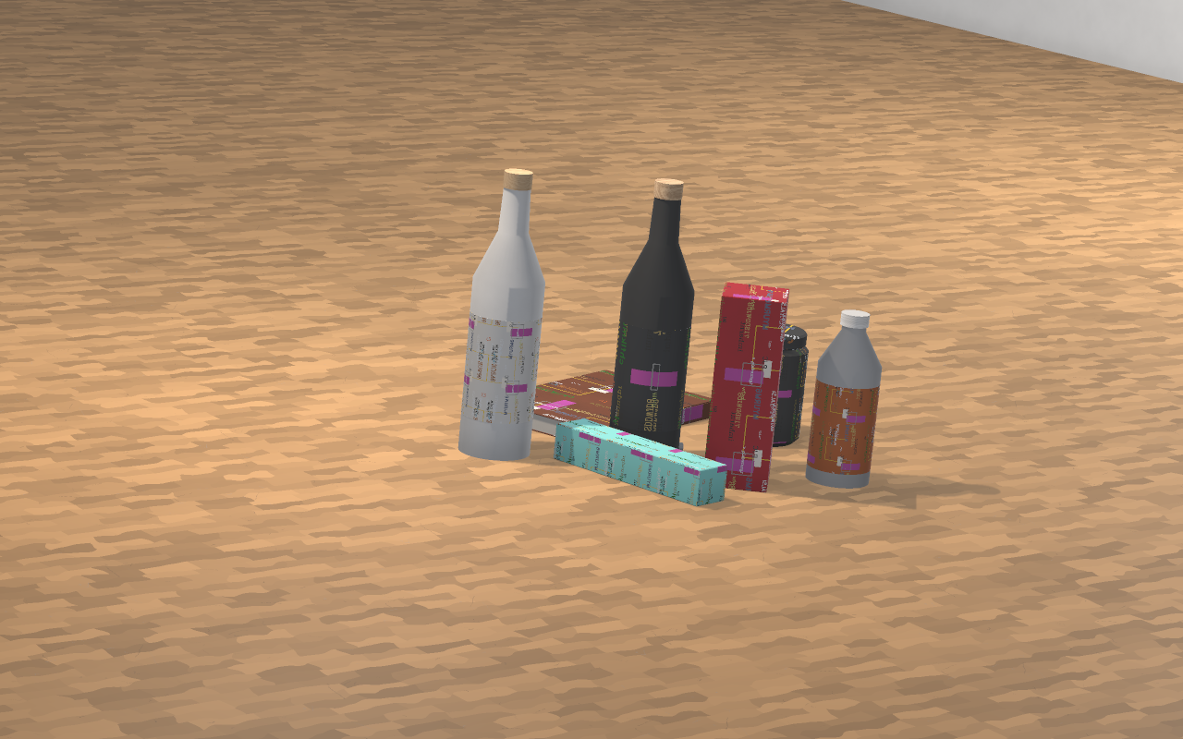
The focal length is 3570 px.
Input: What is the depth value of the spot at pixel (679,329)?
(a) 14.33 m
(b) 3.74 m
(c) 9.16 m
(d) 5.85 m
Output: b
Input: What is the depth value of the bottle at (504,335)?
(a) 3.71 m
(b) 9.87 m
(c) 16.10 m
(d) 6.05 m
Output: a
Input: What is the depth value of the box at (747,382)?
(a) 3.69 m
(b) 7.70 m
Output: a
Input: What is the depth value of the spot at pixel (569,681)?
(a) 1.48 m
(b) 3.07 m
(c) 0.34 m
(d) 0.71 m
Output: b
Input: What is the depth value of the spot at pixel (988,583)?
(a) 3.47 m
(b) 1.20 m
(c) 2.04 m
(d) 0.71 m
Output: a
Input: What is the depth value of the spot at pixel (249,522)?
(a) 5.80 m
(b) 3.44 m
Output: b
Input: distance camera the spot at pixel (538,325)
(a) 3.73 m
(b) 16.65 m
(c) 7.88 m
(d) 35.20 m
Output: a
Input: Which is nearer in depth, the spot at pixel (671,49) or the spot at pixel (550,428)?
(a) the spot at pixel (671,49)
(b) the spot at pixel (550,428)
Output: b
